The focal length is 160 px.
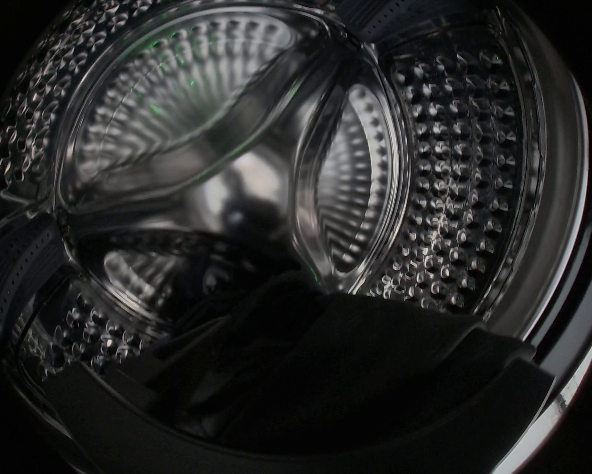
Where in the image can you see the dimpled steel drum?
(456,172)

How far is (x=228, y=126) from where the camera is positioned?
0.346ft

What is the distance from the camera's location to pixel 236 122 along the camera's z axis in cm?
10.6

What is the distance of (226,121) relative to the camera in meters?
0.103
